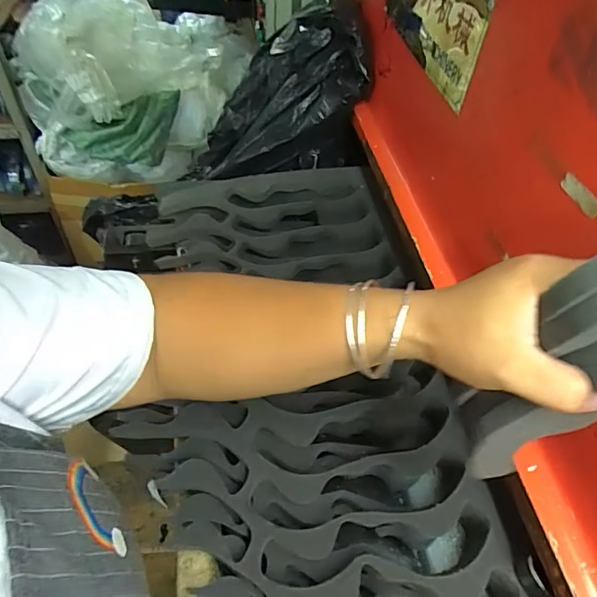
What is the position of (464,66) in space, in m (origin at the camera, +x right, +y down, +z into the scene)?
(0.165, -0.231, 0.467)

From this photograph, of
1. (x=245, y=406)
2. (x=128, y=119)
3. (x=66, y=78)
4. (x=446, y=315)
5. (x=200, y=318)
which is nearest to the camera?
(x=446, y=315)

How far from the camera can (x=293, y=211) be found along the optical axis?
68.2 centimetres

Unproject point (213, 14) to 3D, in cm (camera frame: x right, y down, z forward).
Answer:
(-25.2, -84.4, 142.2)

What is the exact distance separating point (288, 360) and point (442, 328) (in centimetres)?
10.1

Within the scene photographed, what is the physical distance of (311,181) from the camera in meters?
0.726

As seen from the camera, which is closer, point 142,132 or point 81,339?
point 81,339

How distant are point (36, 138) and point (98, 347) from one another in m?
1.270

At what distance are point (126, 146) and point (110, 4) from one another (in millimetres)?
329

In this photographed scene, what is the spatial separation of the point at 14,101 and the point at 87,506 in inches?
53.24

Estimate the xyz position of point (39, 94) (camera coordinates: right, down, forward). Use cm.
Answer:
(-66.7, -52.5, 124.4)

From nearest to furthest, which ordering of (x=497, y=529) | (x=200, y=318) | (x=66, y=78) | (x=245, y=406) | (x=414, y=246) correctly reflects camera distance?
(x=200, y=318) → (x=497, y=529) → (x=245, y=406) → (x=414, y=246) → (x=66, y=78)

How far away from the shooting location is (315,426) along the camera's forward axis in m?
0.469

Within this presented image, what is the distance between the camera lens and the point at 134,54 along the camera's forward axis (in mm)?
1238

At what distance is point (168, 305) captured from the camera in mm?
340

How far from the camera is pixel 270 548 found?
408 mm

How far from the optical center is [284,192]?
28.46 inches

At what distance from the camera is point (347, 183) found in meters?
0.728

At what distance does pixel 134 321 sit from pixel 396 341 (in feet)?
0.567

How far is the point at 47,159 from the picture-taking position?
1350 millimetres

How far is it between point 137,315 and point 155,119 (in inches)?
47.10

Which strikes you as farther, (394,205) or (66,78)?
(66,78)

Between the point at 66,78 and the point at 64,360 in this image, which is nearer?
the point at 64,360
